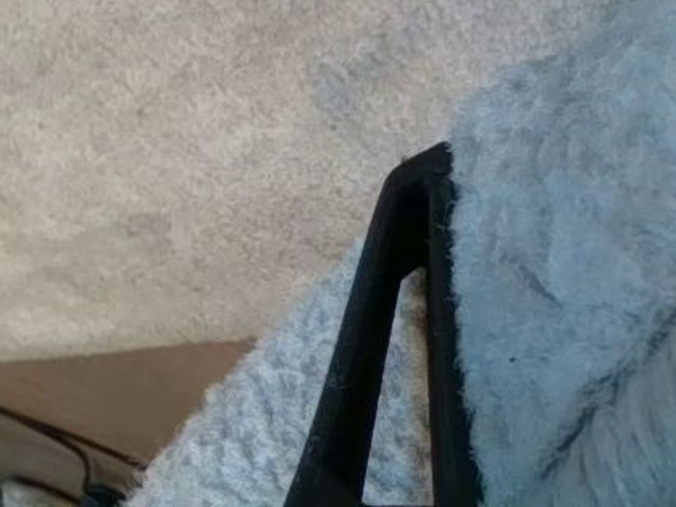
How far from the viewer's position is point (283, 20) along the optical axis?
329mm

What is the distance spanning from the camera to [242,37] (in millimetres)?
346

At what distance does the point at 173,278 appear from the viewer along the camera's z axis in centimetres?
56.1

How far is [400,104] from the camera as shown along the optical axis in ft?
1.150

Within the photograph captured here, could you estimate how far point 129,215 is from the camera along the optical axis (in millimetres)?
504

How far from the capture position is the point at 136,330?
0.661m

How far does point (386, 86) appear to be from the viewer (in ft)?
1.126
